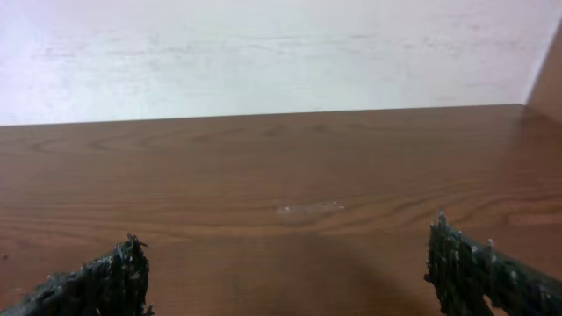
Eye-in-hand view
**What is the depth value of pixel column 395, row 115? Use metres. Answer in JSON.**
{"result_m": 0.588}

**What's the camera's distance to pixel column 20, row 101? Use metres. Answer in JSON.**
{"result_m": 0.591}

**does the camera sit more than 0.4 metres from pixel column 122, row 89
Answer in JSON.**
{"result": true}

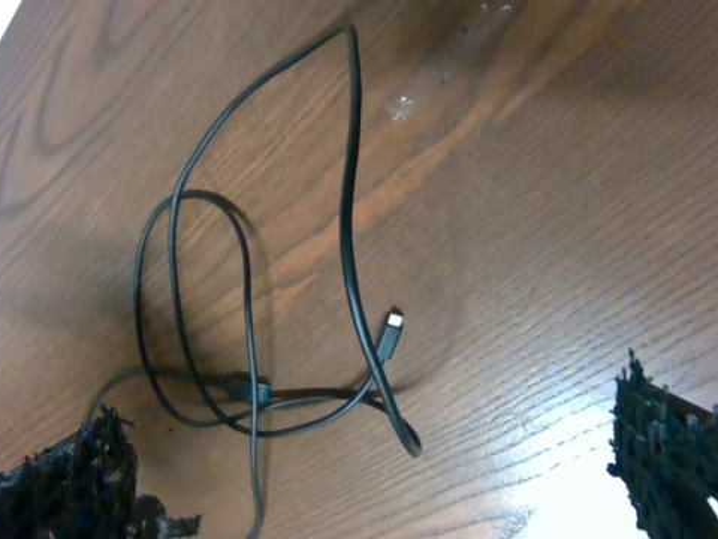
**What is the depth value of pixel column 367, row 198? Use metres. Answer in JSON.**
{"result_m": 0.293}

**What's the camera's distance to pixel column 570, row 509? Use metres. Answer in JSON.**
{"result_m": 0.262}

**does the camera sit more than 0.78 metres from pixel column 117, row 77
Answer in JSON.**
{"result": false}

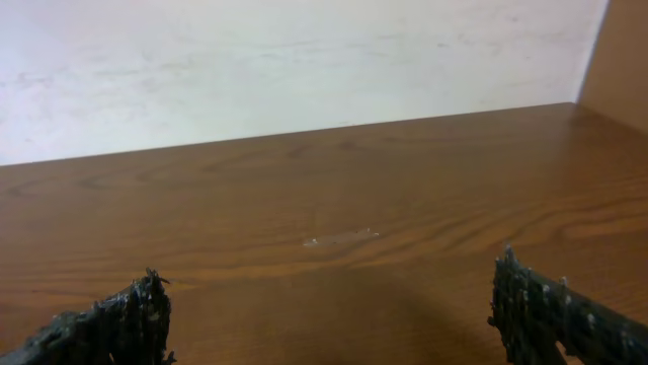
**What is the depth value of pixel column 490, row 133? Use metres. Answer in JSON.**
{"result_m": 0.547}

**What's the camera's distance to pixel column 216, row 79? Use metres. Answer in JSON.**
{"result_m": 0.556}

**does the camera sit more than 0.89 metres from pixel column 553, row 195
Answer in JSON.**
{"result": false}

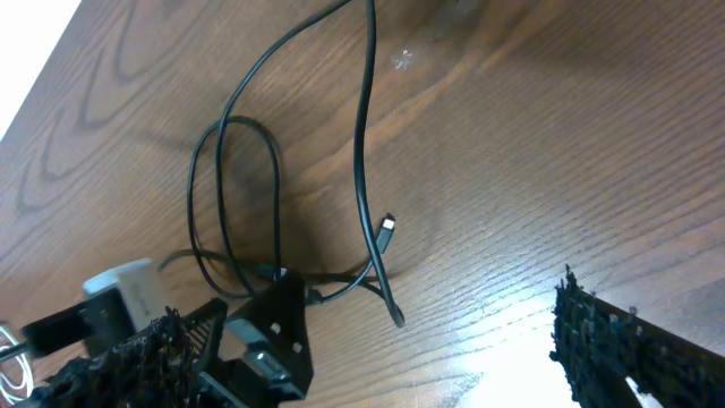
**What is the depth value of pixel column 271, row 116? Use metres. Answer in JSON.**
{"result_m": 0.323}

**What's the camera's distance to pixel column 323, row 253? Use metres. Answer in JSON.**
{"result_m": 0.316}

**does the camera sit more than 0.47 metres from pixel column 292, row 162
Answer in JSON.**
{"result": false}

